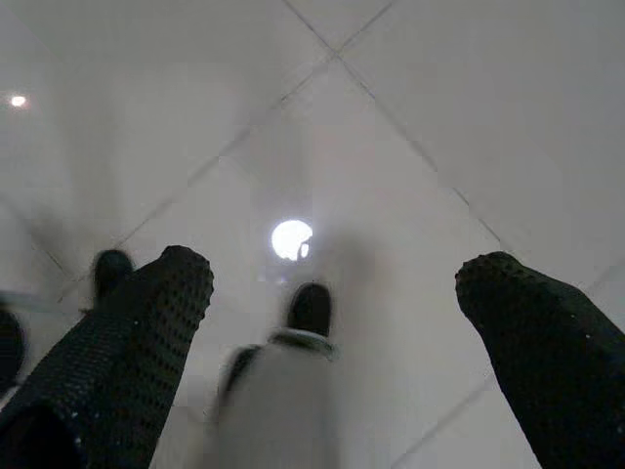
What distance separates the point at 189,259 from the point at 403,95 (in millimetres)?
590

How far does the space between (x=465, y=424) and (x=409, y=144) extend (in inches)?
17.51

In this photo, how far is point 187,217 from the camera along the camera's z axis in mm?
615

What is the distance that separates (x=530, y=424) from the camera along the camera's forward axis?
0.07 m

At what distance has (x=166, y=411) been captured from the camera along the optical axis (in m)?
0.08

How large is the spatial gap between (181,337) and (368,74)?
1.972 feet

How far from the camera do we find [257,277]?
61.5 centimetres

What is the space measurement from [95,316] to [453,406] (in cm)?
65.2

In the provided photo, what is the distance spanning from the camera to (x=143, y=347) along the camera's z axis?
68 millimetres

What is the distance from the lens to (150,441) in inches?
2.83

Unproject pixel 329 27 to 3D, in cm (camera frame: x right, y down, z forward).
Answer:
(3.2, -31.8, 61.0)

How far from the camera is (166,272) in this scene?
3.24 inches

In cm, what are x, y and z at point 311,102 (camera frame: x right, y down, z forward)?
(0.3, -20.1, 61.0)

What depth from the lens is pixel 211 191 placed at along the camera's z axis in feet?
2.02

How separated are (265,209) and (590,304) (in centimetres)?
55.7

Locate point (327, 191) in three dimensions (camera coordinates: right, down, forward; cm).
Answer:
(2.9, -6.1, 61.2)

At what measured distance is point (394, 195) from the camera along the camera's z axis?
609 mm

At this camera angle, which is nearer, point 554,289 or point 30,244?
point 554,289

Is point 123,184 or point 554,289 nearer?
point 554,289

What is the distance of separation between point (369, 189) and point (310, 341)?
0.35 m

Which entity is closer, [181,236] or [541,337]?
[541,337]
